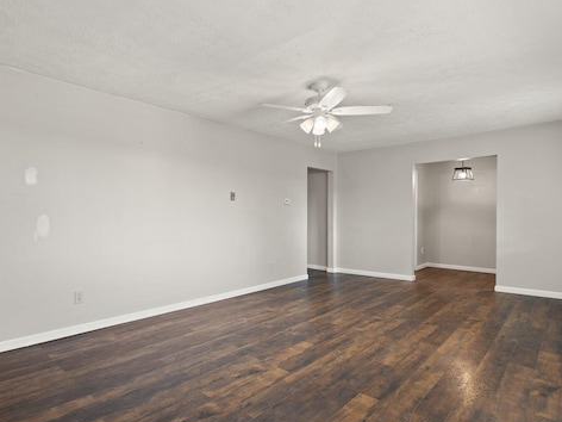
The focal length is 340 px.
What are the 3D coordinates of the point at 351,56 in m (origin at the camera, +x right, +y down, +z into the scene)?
(0.58, -1.29, 2.94)

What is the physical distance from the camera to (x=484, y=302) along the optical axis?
16.6 ft

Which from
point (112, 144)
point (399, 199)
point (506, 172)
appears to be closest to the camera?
point (112, 144)

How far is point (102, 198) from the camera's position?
139 inches

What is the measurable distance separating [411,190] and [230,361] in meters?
4.94

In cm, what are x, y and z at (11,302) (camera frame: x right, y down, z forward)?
(-245, 83, 286)

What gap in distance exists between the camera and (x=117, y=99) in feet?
12.1

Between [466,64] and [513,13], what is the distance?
0.79 meters

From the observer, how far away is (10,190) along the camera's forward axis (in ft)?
9.39

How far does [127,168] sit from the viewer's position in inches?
148

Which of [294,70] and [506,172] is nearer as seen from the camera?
[294,70]

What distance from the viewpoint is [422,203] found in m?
8.09

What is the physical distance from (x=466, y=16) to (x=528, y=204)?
162 inches

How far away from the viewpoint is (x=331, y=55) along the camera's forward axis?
2.90 meters

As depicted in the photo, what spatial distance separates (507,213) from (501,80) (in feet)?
9.05

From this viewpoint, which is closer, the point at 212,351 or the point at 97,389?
the point at 97,389

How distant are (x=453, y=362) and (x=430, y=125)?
139 inches

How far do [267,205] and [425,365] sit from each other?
3.38m

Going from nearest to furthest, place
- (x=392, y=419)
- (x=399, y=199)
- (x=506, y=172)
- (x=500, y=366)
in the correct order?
(x=392, y=419), (x=500, y=366), (x=506, y=172), (x=399, y=199)

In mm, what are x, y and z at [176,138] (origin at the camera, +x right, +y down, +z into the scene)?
(-1357, -928, 4289)

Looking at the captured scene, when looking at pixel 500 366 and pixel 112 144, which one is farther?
pixel 112 144

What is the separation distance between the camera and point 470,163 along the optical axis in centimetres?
791

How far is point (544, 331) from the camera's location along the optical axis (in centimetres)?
384
